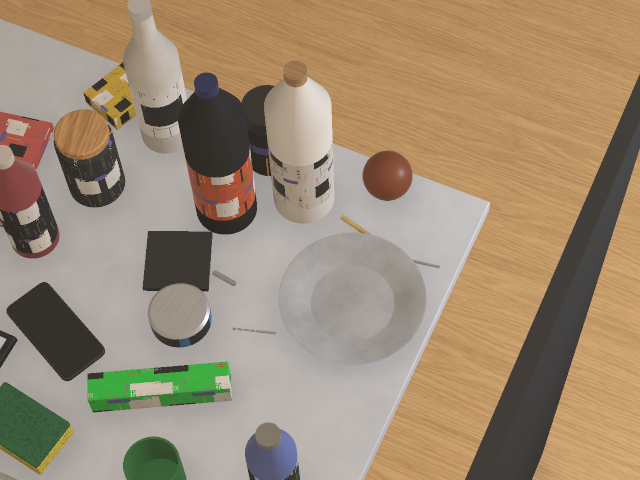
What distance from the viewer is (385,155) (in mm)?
1981

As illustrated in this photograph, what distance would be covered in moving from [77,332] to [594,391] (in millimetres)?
1243

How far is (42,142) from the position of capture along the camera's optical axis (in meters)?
2.070

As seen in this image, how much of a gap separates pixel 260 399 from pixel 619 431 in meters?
1.105

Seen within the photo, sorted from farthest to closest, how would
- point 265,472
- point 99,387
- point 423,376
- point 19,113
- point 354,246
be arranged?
1. point 423,376
2. point 19,113
3. point 354,246
4. point 99,387
5. point 265,472

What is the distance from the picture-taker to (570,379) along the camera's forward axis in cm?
280.4

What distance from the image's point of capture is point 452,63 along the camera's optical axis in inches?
125.44

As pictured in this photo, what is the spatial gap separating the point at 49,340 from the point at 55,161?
11.62 inches

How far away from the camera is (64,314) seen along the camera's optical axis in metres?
1.940

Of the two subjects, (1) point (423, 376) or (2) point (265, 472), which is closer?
(2) point (265, 472)

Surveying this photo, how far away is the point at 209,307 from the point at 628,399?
3.853 feet

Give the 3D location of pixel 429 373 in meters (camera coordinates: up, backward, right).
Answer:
(-0.268, -2.818, 0.220)

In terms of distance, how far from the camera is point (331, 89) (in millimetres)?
3160

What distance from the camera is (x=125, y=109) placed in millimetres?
2080

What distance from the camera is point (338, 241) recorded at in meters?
1.973

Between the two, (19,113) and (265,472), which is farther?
(19,113)

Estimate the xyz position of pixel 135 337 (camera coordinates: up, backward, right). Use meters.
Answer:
(-0.134, -1.929, -0.253)

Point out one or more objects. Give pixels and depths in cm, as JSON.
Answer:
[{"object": "plate", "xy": [352, 298], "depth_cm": 194.5}, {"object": "sponge", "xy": [30, 429], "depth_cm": 183.3}]
